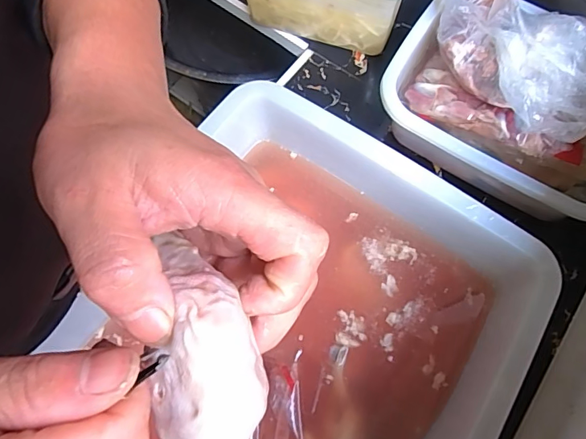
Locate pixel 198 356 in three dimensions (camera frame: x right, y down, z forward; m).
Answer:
(-0.029, 0.043, 0.148)

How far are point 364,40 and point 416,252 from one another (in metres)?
0.31

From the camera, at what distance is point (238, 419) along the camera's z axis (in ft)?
0.50

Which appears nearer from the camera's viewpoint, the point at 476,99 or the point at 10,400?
the point at 10,400

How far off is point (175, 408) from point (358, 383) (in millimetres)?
331

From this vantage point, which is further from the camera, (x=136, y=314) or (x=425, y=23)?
(x=425, y=23)

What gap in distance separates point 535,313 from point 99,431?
370 millimetres

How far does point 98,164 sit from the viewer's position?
0.16 metres

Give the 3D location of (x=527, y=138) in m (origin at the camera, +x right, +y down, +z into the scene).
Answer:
(0.252, -0.087, 0.464)

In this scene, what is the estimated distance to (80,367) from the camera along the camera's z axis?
0.15 metres

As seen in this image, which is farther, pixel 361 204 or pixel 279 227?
pixel 361 204

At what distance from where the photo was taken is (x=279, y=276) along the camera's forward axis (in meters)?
0.16

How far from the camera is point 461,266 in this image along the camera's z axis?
0.48 meters

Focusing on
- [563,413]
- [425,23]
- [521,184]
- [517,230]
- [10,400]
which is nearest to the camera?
[10,400]

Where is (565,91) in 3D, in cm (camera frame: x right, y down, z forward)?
(28.3, -13.4, 44.4)

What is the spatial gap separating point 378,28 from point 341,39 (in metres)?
0.06

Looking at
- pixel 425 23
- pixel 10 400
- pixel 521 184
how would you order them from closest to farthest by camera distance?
pixel 10 400 → pixel 521 184 → pixel 425 23

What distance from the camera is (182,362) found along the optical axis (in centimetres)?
14.9

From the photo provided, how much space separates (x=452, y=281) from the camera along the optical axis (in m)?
0.47

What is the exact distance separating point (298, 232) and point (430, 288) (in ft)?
1.15

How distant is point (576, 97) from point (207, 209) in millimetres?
449

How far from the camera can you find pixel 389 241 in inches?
19.29

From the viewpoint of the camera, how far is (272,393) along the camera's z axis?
44.7 centimetres
